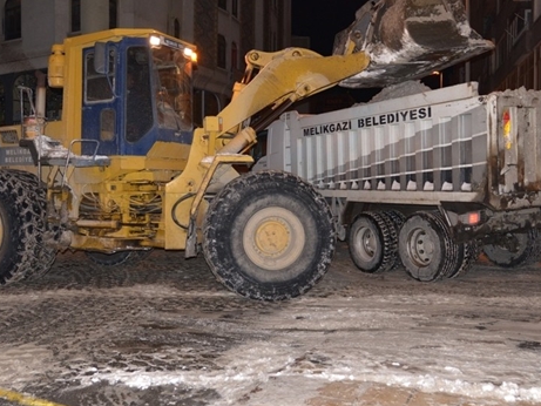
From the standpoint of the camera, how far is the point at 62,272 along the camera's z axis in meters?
9.26

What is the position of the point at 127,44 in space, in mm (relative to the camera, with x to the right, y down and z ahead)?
(-1852, -2056, 7842)

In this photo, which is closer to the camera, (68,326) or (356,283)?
(68,326)

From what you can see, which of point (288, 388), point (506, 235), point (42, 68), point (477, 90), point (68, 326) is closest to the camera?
point (288, 388)

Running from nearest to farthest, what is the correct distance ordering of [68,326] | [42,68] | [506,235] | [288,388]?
[288,388] < [68,326] < [506,235] < [42,68]

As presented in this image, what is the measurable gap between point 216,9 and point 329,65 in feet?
81.8

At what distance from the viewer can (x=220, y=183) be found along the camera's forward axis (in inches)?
318

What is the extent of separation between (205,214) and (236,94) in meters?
1.85

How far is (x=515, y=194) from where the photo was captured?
25.1 ft

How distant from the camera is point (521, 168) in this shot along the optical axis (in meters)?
7.73

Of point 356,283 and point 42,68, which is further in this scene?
point 42,68

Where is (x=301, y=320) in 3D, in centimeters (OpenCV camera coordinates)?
(32, 123, 635)

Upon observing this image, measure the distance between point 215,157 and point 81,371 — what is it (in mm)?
3293

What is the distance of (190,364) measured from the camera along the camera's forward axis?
16.4 feet

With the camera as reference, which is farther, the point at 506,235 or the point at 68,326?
the point at 506,235

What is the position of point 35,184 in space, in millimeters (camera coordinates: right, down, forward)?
(-3088, -239, 7960)

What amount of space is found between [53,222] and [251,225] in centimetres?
296

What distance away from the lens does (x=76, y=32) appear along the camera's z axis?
25077 mm

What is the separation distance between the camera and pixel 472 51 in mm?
8090

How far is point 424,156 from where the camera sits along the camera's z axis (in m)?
8.35

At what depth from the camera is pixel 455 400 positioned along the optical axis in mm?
4209

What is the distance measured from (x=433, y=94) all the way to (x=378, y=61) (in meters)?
0.90

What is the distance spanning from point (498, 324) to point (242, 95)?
4089 millimetres
